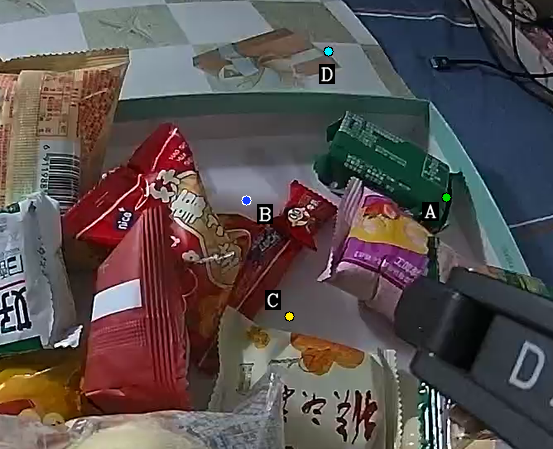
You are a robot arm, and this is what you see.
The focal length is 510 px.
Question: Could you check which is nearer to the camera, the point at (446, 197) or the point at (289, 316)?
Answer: The point at (289, 316).

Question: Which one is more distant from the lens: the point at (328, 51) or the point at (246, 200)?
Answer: The point at (328, 51).

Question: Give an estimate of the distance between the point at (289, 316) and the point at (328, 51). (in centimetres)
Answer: 21.7cm.

